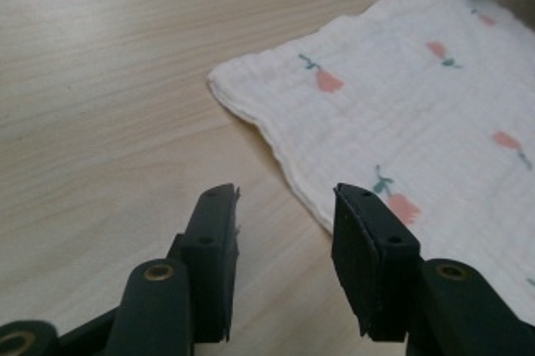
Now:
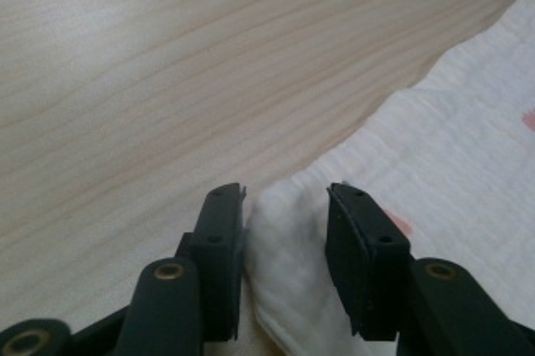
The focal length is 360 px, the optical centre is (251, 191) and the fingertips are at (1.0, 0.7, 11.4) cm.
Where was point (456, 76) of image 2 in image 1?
[384, 15]
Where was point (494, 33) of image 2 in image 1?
out of view
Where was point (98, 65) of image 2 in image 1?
out of view
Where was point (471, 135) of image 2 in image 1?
[389, 47]
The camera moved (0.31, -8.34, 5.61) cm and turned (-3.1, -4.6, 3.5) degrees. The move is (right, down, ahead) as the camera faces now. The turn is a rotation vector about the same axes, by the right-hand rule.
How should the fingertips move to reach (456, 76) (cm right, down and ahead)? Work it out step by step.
Match in image 1: (384, 15)
Lens distortion: small
Without the rotation = (384, 15) rotated by (3.1, 4.6, -3.5) degrees = (410, -26)
Shift in y = -26 - 76 = -102 px
Pixels from centre = -26 - 191 = -217 px
Depth = (focal length * move down - pixels from centre * move ahead) / shift = (360 * (-8.34) - (-217) * 5.61) / (-102) = (-3002.4 - (-1217.37)) / (-102) = -1785.03 / (-102) = 17.5 cm
Right of the camera ≈ 10.1 cm
Down from the camera ≈ -5.7 cm
From the fingertips = (right, down, depth) - fingertips = (10.1, -5.7, 17.5) - (1.0, 0.7, 11.4) = (9.1, -6.4, 6.1) cm
Would the fingertips close on that exact spot? no
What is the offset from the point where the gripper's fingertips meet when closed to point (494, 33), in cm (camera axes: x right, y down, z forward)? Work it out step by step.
Match in image 1: out of view, so can't triangulate
Estimated depth ≈ 19.4 cm
Right of the camera ≈ 13.3 cm
Down from the camera ≈ -8.6 cm
From the fingertips = (right, down, depth) - fingertips = (13.3, -8.6, 19.4) - (1.0, 0.7, 11.4) = (12.3, -9.3, 8.0) cm
Would the fingertips close on that exact spot? no
